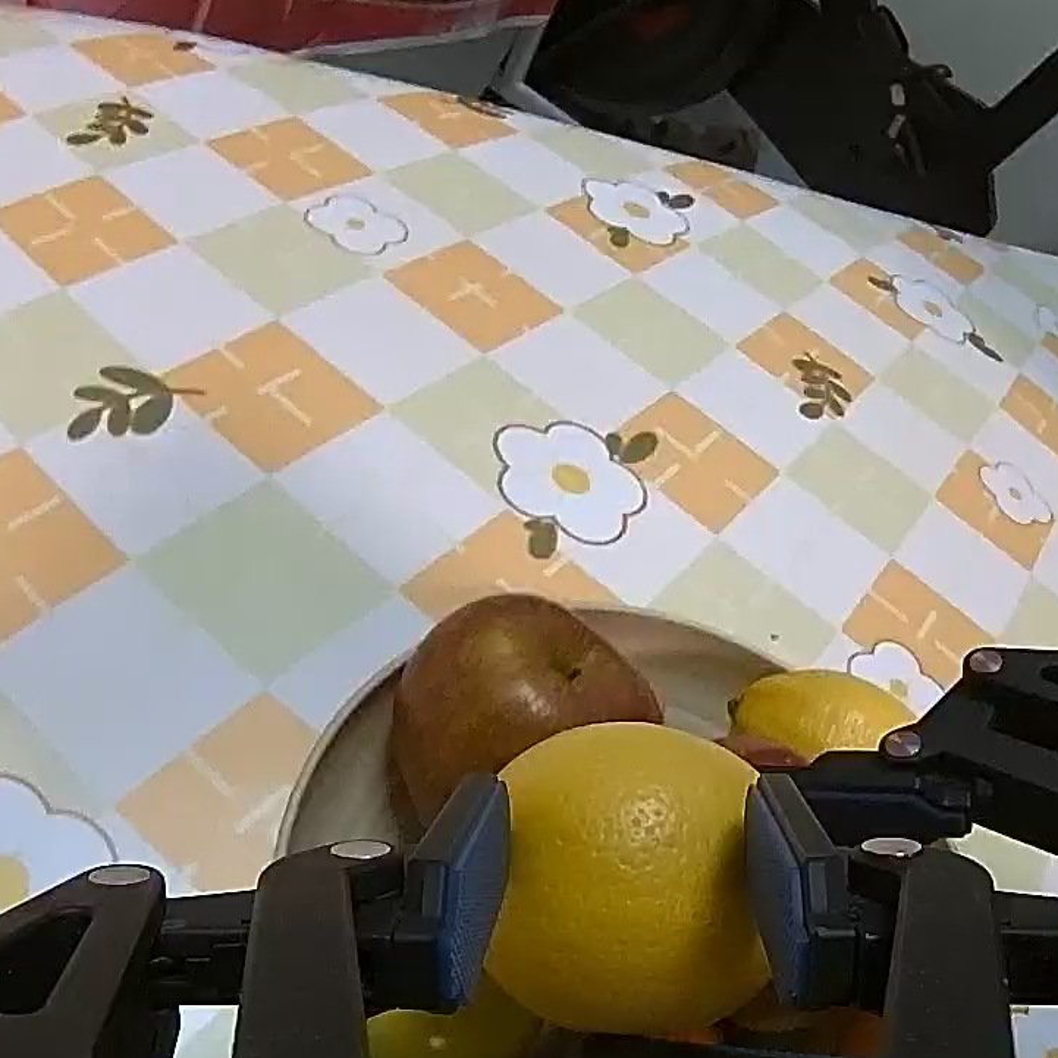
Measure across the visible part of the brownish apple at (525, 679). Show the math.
Real span: about 5.5 cm
Edge pixels: (391, 740), (606, 643)
Apparent span = sqrt((606 - 391)^2 + (740 - 643)^2) = 236 px
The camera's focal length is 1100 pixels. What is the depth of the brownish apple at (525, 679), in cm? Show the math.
Depth = focal length * real span / apparent span = 1100 * 5.5 / 236 = 25.6 cm
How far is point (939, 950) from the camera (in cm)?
8.3
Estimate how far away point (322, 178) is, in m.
0.435
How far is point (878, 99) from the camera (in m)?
1.252
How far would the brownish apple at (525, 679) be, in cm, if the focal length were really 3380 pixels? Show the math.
Depth = focal length * real span / apparent span = 3380 * 5.5 / 236 = 78.8 cm
